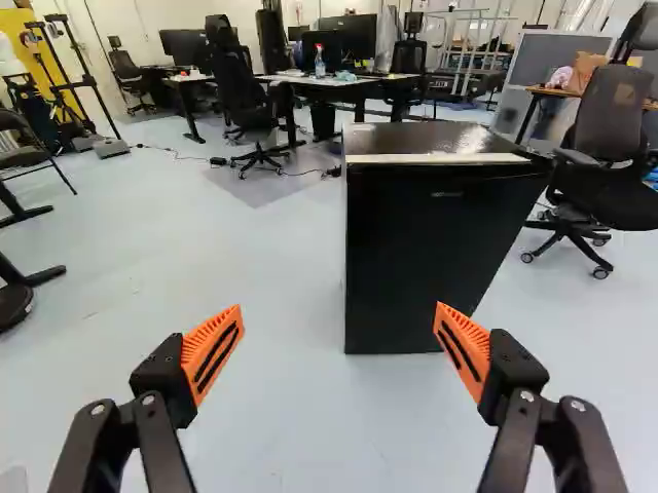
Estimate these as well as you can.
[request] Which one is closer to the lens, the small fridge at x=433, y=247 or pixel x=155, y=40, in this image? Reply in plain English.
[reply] It's the small fridge at x=433, y=247.
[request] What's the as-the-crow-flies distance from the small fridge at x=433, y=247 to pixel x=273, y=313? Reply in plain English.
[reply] It's about 0.83m.
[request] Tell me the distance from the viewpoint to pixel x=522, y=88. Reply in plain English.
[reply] About 2.81m.
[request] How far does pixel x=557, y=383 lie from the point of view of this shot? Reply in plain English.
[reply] 0.94m.
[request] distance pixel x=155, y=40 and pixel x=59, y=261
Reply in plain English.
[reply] ~5.37m
